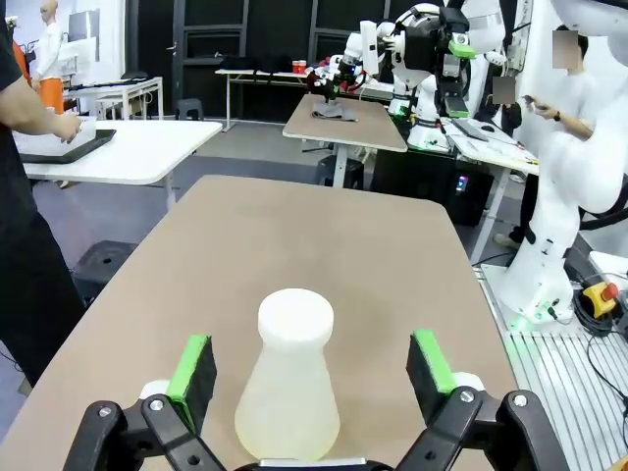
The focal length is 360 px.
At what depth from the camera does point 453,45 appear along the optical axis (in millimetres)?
314

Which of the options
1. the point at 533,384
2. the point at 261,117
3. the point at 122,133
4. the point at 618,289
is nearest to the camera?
the point at 533,384

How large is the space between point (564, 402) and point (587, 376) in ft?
0.375

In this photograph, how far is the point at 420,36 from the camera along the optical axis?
39.4 centimetres

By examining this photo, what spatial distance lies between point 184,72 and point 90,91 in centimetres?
177.5

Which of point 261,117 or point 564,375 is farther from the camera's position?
point 261,117

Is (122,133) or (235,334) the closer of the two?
(235,334)

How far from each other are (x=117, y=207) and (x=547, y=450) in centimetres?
298.7

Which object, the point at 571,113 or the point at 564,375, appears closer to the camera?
the point at 564,375

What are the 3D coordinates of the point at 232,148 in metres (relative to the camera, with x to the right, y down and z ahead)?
(-0.901, -1.044, 3.803)

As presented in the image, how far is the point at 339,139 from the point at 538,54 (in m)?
3.298

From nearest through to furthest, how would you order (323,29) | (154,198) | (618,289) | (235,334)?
(235,334)
(618,289)
(154,198)
(323,29)

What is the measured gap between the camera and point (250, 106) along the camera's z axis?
460.1cm

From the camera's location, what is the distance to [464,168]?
2473 mm

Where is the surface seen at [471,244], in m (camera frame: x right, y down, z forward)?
(1.116, 0.018, 2.332)

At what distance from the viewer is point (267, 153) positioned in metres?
3.747

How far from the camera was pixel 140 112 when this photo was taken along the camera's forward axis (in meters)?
3.639

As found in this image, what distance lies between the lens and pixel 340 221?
2.300ft

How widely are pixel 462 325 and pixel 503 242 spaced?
2.352 m

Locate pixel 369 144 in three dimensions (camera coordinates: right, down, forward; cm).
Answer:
(26.2, -45.2, 159.2)

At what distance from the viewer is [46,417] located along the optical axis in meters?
0.279

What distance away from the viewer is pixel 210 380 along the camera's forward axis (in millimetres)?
137

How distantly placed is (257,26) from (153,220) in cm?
318.2
